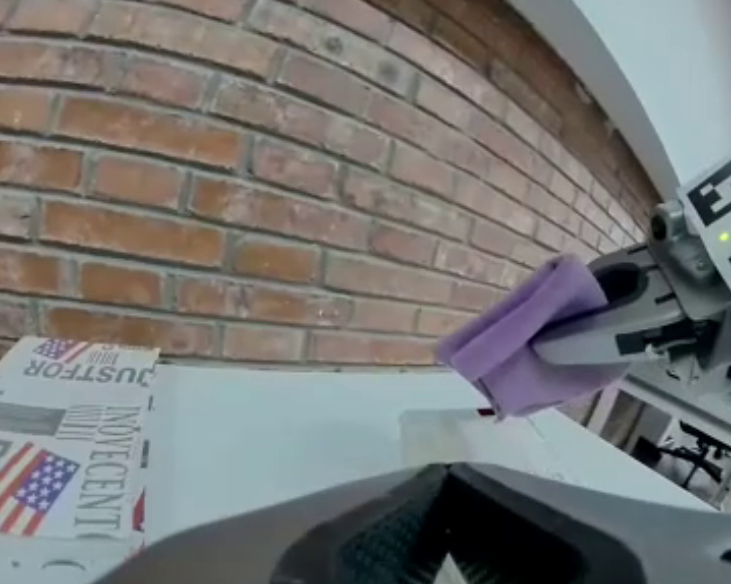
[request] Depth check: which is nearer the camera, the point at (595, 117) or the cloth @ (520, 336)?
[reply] The cloth @ (520, 336), by the look of it.
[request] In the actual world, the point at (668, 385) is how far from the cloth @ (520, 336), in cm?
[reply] It comes to 134.6 centimetres.
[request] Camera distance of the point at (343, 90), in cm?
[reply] The point at (343, 90) sits about 39.0 centimetres away.
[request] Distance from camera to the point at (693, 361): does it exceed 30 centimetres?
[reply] no
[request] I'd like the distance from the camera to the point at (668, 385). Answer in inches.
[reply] It's roughly 33.1 inches from the lens.
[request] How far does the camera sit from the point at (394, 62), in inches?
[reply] It's 15.7 inches away.
